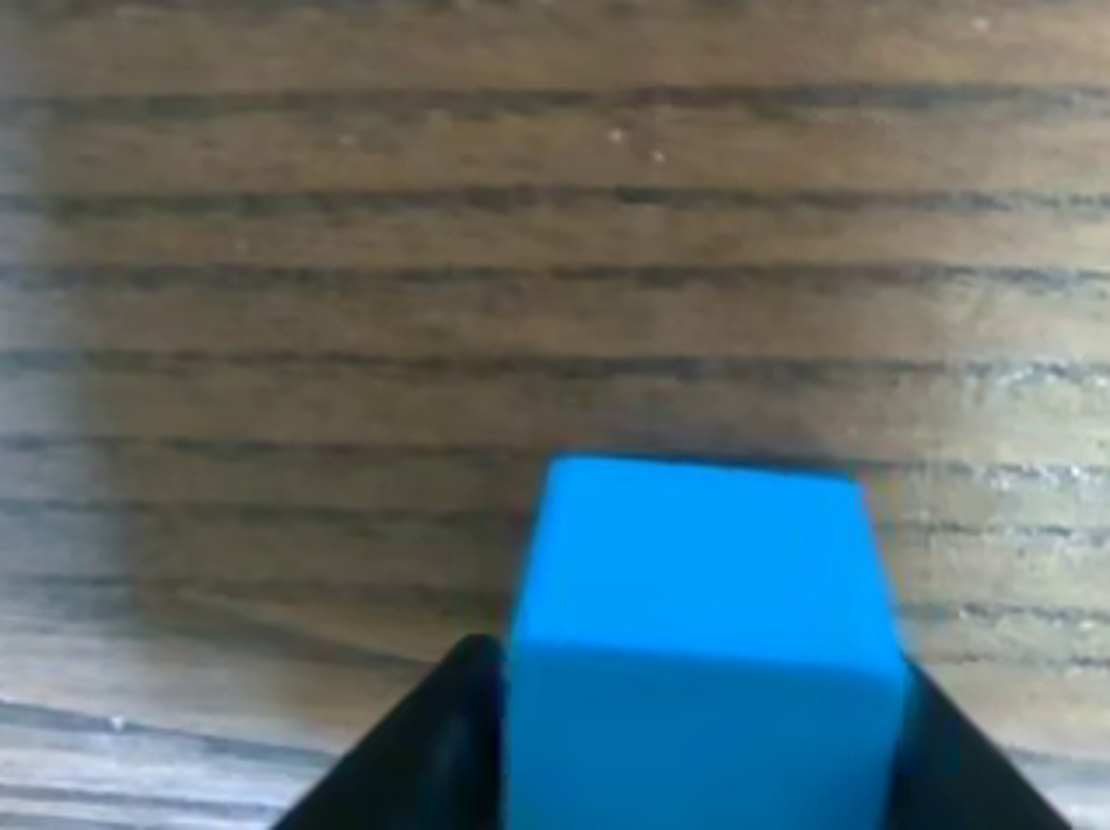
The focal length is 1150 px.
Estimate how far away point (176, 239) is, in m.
0.09
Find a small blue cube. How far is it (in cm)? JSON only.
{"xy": [705, 660], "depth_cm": 7.5}
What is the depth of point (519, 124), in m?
0.09
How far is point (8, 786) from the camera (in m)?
0.11
